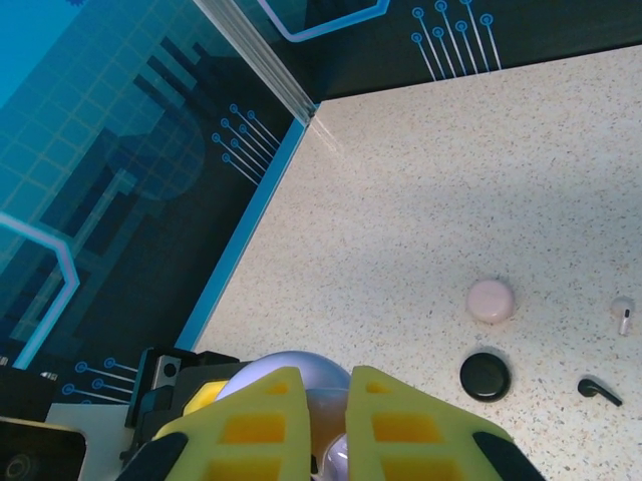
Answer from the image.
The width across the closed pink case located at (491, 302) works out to 1.9 inches.
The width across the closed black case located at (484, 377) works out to 1.9 inches.
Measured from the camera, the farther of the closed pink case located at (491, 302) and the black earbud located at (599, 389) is the closed pink case.
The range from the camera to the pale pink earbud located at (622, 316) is 14.3 inches.
